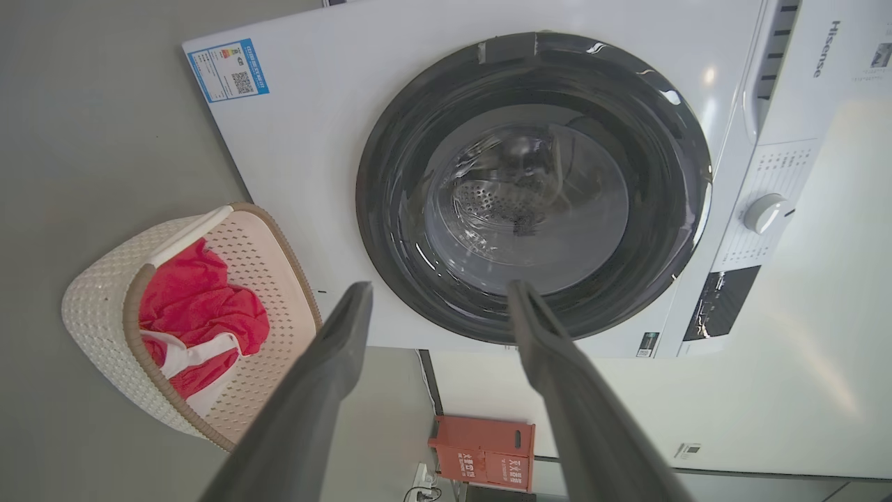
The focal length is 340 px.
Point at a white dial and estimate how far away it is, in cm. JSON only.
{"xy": [766, 210], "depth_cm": 43.3}
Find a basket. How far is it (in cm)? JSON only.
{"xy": [240, 231], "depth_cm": 48.1}
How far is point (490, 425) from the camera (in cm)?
173.6
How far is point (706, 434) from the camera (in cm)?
139.3
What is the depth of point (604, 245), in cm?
53.0
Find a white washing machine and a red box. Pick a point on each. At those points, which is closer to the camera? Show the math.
White washing machine: at (562, 143), depth ≈ 46.8 cm
Red box: at (484, 447), depth ≈ 165.4 cm
Compare the depths: 46.8 < 165.4
Answer: white washing machine
